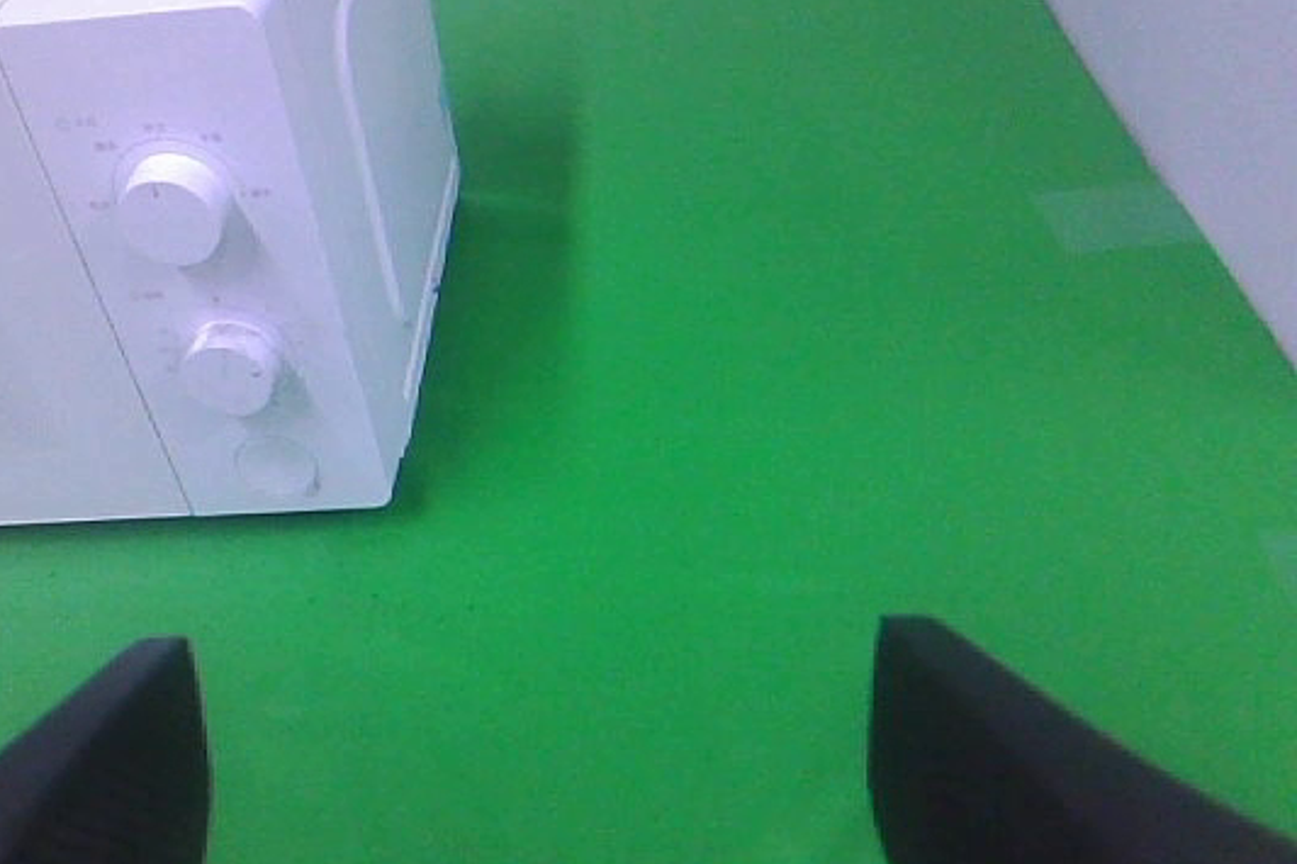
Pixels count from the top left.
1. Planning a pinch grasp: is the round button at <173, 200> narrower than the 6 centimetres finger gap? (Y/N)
Y.
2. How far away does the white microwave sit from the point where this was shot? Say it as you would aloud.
Forty-three centimetres.
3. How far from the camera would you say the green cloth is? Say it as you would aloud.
Sixty-one centimetres.
